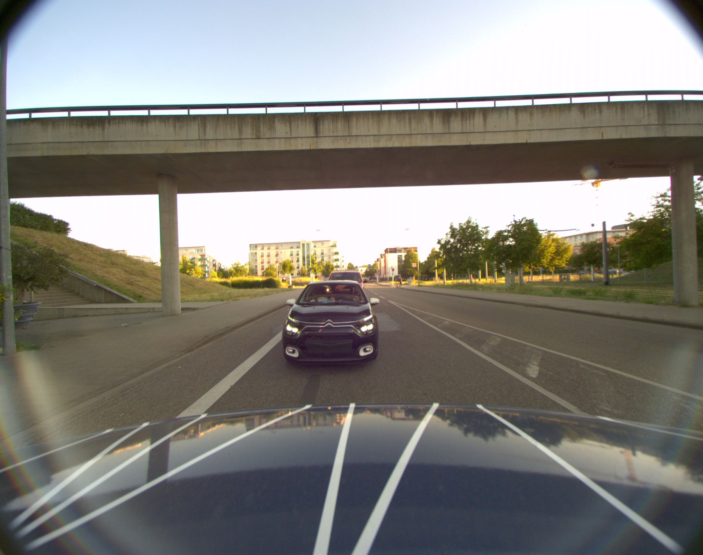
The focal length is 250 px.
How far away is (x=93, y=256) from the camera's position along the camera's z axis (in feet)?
62.8

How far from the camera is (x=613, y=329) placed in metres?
7.26

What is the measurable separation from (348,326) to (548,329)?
6823 mm

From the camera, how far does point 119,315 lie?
445 inches

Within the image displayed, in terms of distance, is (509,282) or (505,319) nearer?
(505,319)

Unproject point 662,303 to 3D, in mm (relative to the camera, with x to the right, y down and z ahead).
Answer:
(13976, 1048, 11159)

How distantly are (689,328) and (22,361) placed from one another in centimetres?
1613

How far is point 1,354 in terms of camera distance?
5.11 meters

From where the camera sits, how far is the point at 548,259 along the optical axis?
43.8m

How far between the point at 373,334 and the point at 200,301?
1580 centimetres

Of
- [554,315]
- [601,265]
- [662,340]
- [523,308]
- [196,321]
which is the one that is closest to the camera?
[662,340]

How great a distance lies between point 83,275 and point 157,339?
14.4 metres

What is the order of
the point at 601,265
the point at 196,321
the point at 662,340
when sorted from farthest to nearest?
the point at 601,265 → the point at 196,321 → the point at 662,340

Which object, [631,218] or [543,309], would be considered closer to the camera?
[543,309]

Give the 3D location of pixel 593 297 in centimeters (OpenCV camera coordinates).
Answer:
(1414, 101, 1449)

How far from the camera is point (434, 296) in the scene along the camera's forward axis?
19.6m

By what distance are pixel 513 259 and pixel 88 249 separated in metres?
34.6

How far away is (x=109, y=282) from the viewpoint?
1587 cm

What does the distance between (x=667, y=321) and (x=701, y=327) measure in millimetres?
1013

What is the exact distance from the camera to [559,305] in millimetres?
11923

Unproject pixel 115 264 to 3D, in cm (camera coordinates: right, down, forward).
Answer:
(-1901, -126, 1976)

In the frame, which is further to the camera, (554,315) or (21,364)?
(554,315)

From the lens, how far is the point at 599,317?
908cm
